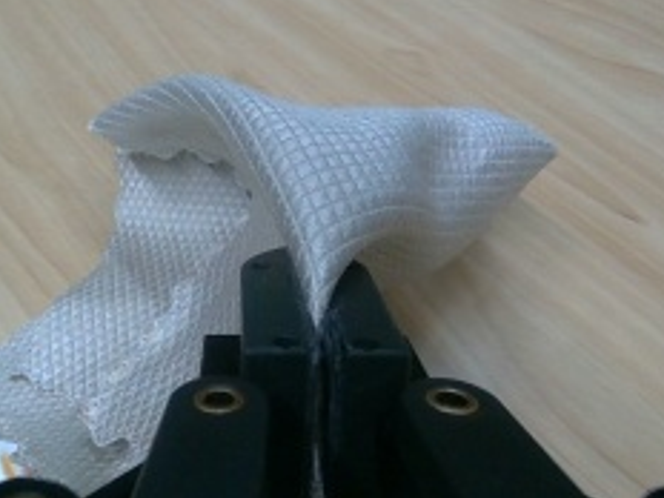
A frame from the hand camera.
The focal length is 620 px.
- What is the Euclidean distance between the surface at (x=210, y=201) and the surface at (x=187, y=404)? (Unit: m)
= 0.112
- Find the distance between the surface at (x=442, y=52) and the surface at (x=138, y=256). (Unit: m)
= 0.152
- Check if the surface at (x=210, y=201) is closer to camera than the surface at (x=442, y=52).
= Yes
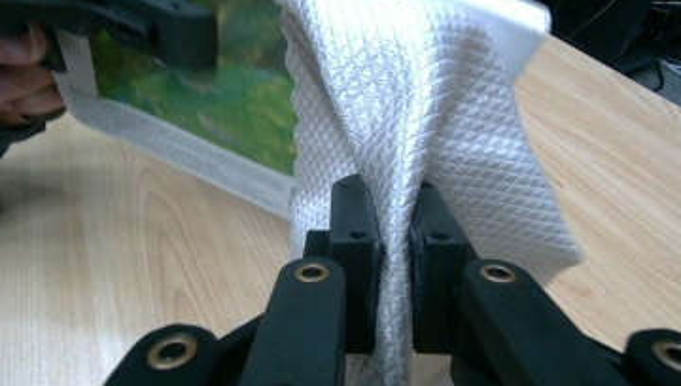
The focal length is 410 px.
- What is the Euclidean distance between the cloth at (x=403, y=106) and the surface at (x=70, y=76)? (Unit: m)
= 0.166
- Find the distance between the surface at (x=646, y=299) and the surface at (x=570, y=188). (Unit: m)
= 0.095
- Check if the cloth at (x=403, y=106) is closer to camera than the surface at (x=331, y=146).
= Yes
